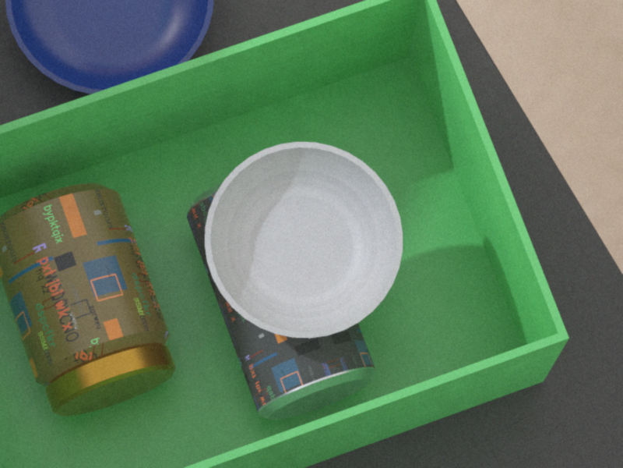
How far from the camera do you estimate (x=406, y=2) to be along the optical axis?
1380 mm

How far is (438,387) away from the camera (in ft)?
4.347

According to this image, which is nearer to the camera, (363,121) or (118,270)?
(118,270)

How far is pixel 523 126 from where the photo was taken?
1.476 m

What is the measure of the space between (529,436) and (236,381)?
0.161 meters

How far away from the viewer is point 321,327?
1356 mm

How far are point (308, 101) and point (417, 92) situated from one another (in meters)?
0.061

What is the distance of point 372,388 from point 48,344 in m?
0.183

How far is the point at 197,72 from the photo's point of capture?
1365mm

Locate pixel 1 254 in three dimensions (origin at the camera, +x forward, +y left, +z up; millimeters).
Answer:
(1392, 163, -11)

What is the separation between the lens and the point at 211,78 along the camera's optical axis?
138.3cm

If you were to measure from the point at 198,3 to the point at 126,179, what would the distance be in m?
0.106

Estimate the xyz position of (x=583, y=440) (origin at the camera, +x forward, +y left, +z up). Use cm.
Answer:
(143.6, -14.7, -11.1)

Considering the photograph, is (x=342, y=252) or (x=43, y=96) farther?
(x=43, y=96)

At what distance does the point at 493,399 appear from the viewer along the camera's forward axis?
1440mm

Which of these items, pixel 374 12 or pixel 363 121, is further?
pixel 363 121

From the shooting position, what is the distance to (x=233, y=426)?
1.429 metres

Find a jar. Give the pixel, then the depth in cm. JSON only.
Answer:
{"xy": [82, 299], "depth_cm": 136.8}
